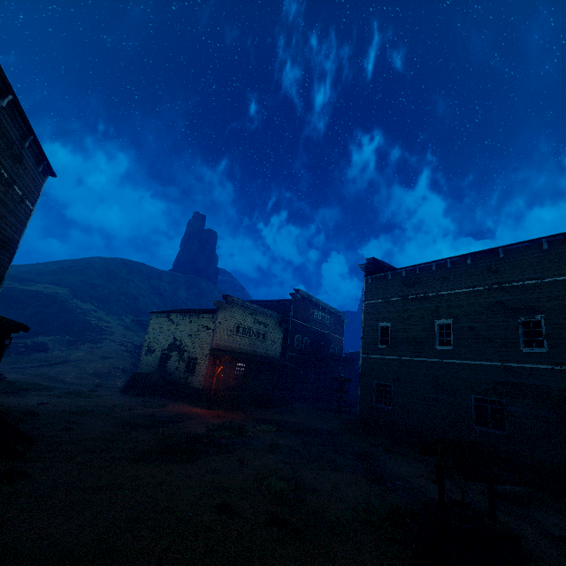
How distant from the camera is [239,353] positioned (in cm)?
2522

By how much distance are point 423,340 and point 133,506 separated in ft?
53.6

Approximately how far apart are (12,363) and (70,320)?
46.5 ft

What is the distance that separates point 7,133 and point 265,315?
2279 cm

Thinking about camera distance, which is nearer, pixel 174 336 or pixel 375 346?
pixel 375 346

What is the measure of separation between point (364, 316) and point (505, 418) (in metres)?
10.0

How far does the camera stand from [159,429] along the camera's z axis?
13055mm

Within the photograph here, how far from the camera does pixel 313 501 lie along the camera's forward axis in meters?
7.85

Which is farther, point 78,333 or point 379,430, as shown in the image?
point 78,333

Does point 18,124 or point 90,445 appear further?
point 18,124

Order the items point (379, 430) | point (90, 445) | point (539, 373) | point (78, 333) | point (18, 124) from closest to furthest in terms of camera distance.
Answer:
point (90, 445) < point (18, 124) < point (539, 373) < point (379, 430) < point (78, 333)

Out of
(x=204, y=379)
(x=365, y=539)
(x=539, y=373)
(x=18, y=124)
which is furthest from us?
(x=204, y=379)

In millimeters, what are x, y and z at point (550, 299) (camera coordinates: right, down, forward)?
(12415, 759, 13133)

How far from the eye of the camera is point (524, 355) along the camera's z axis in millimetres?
13328

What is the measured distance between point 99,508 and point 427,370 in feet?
53.8

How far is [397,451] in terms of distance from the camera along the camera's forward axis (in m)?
14.8

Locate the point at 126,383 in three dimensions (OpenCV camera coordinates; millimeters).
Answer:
(-12350, 7942, 22391)

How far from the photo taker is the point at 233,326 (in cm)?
2570

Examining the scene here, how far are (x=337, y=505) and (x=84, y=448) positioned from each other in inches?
332

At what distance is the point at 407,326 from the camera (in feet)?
60.7

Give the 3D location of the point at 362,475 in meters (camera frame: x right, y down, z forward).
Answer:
(3.01, 7.31, 10.75)

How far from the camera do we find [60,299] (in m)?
46.3

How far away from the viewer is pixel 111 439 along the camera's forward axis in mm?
10906
